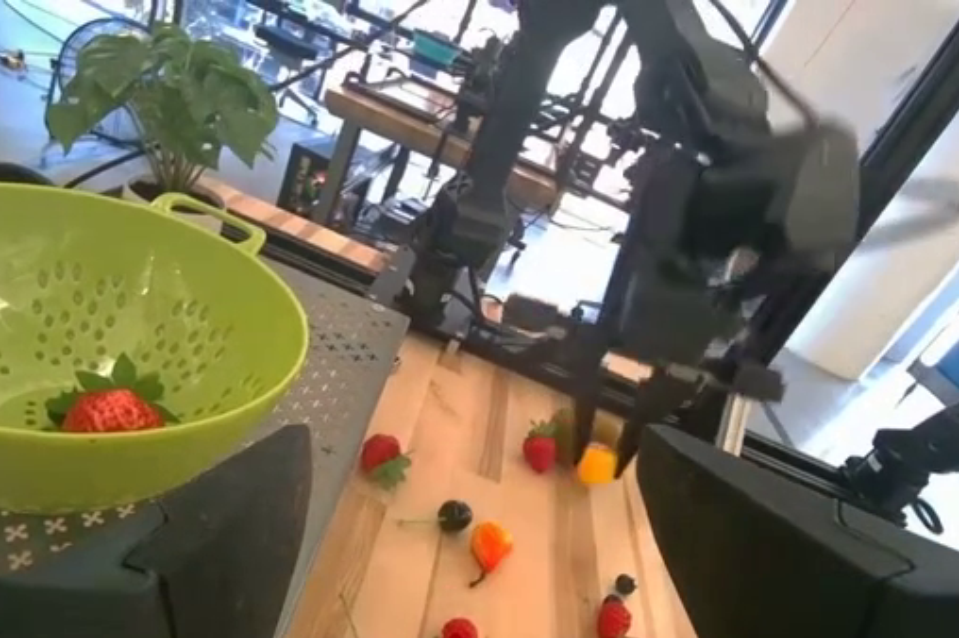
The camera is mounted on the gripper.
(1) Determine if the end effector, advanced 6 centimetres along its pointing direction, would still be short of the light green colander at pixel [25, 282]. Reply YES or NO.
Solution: YES
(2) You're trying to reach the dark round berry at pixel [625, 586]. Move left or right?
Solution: The dark round berry at pixel [625, 586]? right.
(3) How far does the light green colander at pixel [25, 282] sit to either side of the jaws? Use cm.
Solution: 17 centimetres left, roughly.
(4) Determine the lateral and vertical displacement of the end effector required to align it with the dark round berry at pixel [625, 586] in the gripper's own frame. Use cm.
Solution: Move the gripper 14 centimetres right and 28 centimetres down.
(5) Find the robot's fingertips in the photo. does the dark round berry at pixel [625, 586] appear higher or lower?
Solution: In the photo, the dark round berry at pixel [625, 586] appears lower than the robot's fingertips.
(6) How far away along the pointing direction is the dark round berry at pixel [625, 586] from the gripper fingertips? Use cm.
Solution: About 28 centimetres along the axis.
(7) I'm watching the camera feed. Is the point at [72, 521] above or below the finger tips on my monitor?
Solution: In the photo, the point at [72, 521] is below the finger tips.
